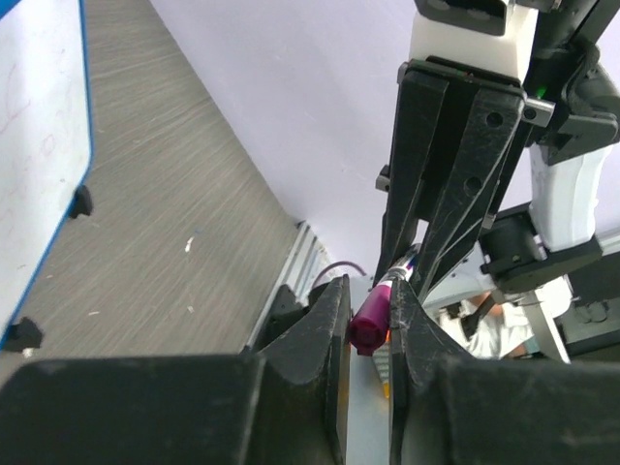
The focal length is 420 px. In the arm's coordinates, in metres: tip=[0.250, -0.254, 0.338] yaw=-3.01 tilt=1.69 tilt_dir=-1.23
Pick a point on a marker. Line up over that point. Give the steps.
Marker: pixel (371, 320)
Going straight down, the gripper lands: left of the picture
Offset right in the picture ≈ -0.006 m (measured parallel to the ground, though from here the point appears right of the landing spot)
Offset up in the picture ≈ -0.024 m
Picture right, in the arm's axes = (cos(yaw), sin(yaw)) = (cos(-3.01), sin(-3.01)) = (-0.991, -0.131)
Picture up, in the arm's axes = (-sin(yaw), cos(yaw)) = (0.131, -0.991)
Move = offset right · picture right + offset up · picture up = -0.006 · (-0.991, -0.131) + (-0.024) · (0.131, -0.991) = (0.003, 0.025) m
New position = tip + move = (0.250, -0.254) + (0.003, 0.025) = (0.253, -0.229) m
Distance to move = √(0.003² + 0.025²) = 0.025 m
Lined up already (within 0.02 m)? 0.025 ≥ 0.02, so no
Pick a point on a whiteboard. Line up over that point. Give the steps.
Whiteboard: pixel (26, 104)
Going straight down, the gripper lands: left of the picture
Offset right in the picture ≈ -0.117 m (measured parallel to the ground, though from here the point appears right of the landing spot)
Offset up in the picture ≈ 0.152 m
Picture right, in the arm's axes = (cos(yaw), sin(yaw)) = (cos(-3.01), sin(-3.01)) = (-0.991, -0.131)
Picture up, in the arm's axes = (-sin(yaw), cos(yaw)) = (0.131, -0.991)
Move = offset right · picture right + offset up · picture up = -0.117 · (-0.991, -0.131) + 0.152 · (0.131, -0.991) = (0.136, -0.135) m
New position = tip + move = (0.250, -0.254) + (0.136, -0.135) = (0.386, -0.389) m
Distance to move = √(0.136² + (-0.135)²) = 0.192 m
Lined up already (within 0.02 m)? 0.192 ≥ 0.02, so no
